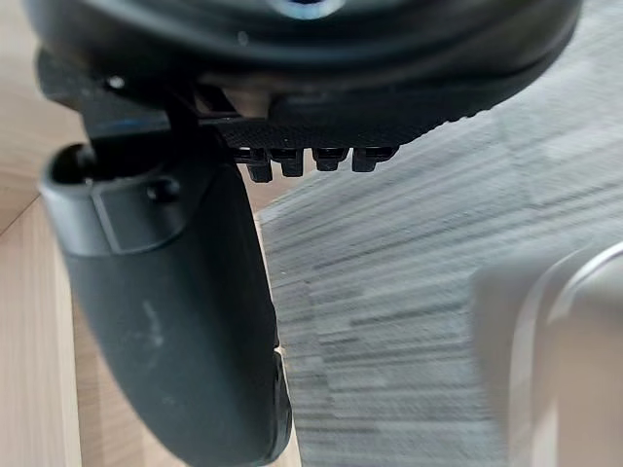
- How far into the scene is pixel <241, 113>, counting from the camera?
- 6.0 centimeters
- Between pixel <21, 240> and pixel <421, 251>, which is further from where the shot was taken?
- pixel <421, 251>
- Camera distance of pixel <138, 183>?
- 4.5 centimeters
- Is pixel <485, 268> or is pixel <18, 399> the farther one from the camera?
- pixel <485, 268>
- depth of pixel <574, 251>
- 47.0 centimeters
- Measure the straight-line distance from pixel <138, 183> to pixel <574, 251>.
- 61.2 centimeters
